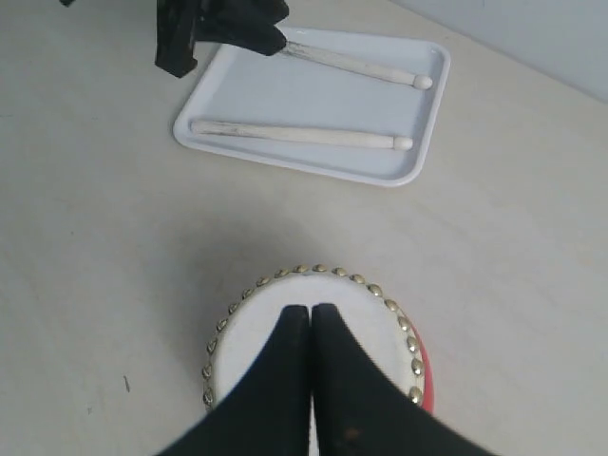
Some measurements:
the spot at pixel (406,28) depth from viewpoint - 528 millimetres.
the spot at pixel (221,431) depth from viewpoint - 67 millimetres.
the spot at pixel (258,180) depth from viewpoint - 451 millimetres.
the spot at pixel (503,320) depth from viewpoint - 351 millimetres.
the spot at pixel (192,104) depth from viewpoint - 509 millimetres.
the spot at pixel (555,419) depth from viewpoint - 313 millimetres.
